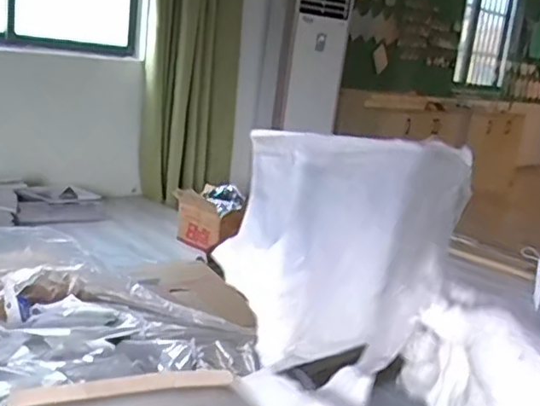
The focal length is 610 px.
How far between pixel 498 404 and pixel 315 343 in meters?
0.13

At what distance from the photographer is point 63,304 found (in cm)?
115.0

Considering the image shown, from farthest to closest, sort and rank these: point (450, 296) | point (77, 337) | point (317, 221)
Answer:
1. point (77, 337)
2. point (450, 296)
3. point (317, 221)

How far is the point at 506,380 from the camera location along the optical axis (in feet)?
1.25

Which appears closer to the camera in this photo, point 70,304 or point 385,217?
point 385,217

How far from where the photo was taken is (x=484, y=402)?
389 mm

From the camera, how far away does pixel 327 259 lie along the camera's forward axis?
362 millimetres

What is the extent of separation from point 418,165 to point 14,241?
3.860ft

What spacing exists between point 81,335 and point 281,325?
0.86m

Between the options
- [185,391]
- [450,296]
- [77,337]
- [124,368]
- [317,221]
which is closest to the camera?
[317,221]

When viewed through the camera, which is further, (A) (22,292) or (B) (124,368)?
(A) (22,292)

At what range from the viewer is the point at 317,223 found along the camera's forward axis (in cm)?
34.9

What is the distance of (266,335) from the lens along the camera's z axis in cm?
33.5

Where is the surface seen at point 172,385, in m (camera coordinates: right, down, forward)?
(-0.116, 0.217, 0.733)

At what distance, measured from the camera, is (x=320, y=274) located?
358mm

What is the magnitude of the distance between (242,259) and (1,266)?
3.848 feet

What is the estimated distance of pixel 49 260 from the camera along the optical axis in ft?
4.62

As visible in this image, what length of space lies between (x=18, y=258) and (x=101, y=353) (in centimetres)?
44.8

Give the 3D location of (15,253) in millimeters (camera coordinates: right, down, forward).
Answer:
(-570, 114, 1367)

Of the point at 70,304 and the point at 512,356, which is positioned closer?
the point at 512,356

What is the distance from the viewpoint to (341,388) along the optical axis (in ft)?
1.04

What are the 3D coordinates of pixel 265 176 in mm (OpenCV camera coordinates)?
(-3, -16, 368)
